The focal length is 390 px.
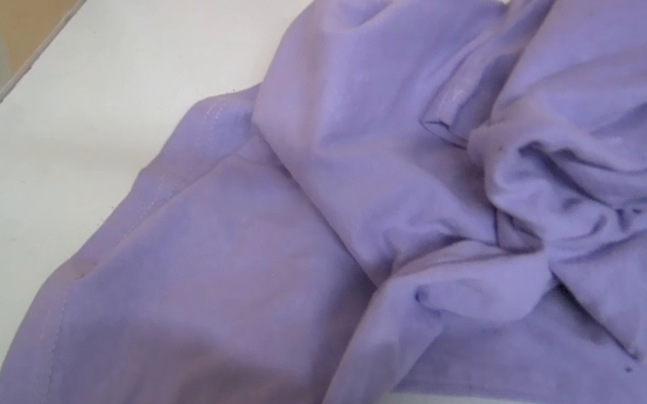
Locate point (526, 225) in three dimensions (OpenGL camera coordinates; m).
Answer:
(0.070, -0.008, -0.142)

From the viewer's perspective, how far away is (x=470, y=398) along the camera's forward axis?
0.148 metres

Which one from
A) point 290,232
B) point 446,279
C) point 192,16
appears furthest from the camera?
point 192,16

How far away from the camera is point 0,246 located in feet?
0.595

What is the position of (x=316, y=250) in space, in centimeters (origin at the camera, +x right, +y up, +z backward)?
(-0.4, -2.1, -17.8)

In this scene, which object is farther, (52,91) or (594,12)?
(52,91)

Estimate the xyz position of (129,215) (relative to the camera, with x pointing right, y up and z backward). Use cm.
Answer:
(-10.0, -0.7, -19.0)

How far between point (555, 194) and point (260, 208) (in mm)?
121

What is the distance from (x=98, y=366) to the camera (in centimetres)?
14.8

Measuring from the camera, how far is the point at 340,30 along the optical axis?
0.191m

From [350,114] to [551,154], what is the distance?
0.080 m

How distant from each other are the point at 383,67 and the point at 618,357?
14.3 cm

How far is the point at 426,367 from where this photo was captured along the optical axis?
0.151m

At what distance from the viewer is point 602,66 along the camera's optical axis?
0.150 m

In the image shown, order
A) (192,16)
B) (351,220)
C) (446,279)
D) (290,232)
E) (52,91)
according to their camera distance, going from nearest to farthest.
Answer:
(446,279) → (351,220) → (290,232) → (52,91) → (192,16)

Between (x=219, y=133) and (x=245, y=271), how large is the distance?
0.267ft

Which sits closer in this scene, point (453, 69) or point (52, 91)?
point (453, 69)

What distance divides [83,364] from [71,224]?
0.074 m

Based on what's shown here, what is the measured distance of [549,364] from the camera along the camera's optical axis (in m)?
0.155

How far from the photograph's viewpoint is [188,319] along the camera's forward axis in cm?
16.0

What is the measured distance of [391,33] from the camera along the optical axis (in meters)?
0.191

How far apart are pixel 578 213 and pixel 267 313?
0.119 m

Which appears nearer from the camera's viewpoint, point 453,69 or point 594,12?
point 594,12
